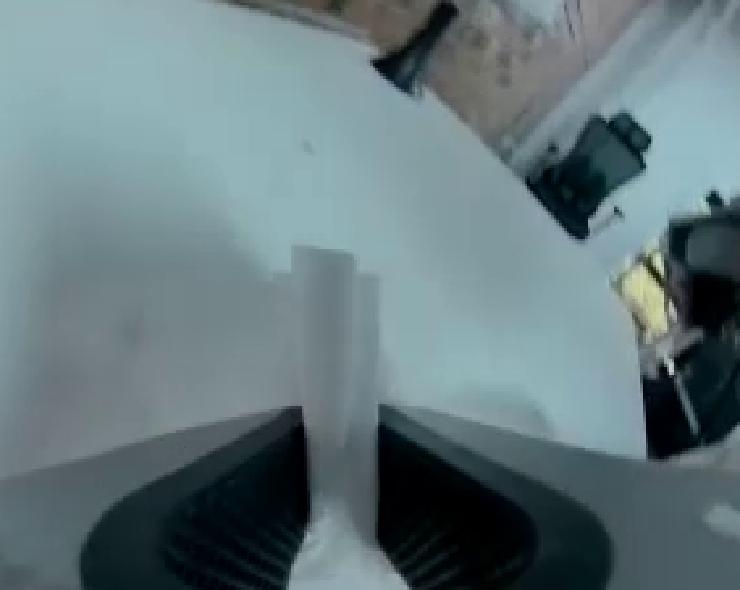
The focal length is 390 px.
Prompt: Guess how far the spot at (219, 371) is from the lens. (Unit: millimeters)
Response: About 141 millimeters from the camera.

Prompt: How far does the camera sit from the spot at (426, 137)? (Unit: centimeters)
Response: About 44.7 centimeters.

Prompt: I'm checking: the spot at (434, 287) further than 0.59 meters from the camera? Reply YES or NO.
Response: NO.

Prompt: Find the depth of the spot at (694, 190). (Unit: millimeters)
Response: Close to 2682 millimeters.

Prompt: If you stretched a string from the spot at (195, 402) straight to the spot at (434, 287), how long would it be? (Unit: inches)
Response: About 6.9 inches.

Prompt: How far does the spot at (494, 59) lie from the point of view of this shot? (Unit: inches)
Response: 41.5 inches or so.

